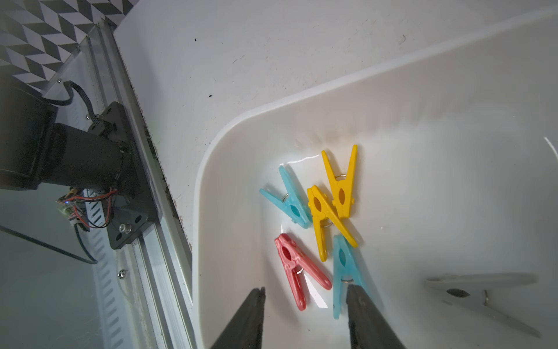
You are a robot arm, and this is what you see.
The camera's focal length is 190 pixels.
Does the hand's line of travel pass the red clothespin located at (290, 263) at a distance of 2 cm or less?
no

How far must you still advance to be level with the red clothespin located at (290, 263) (centimeters)? No need to be exact.
about 5 cm

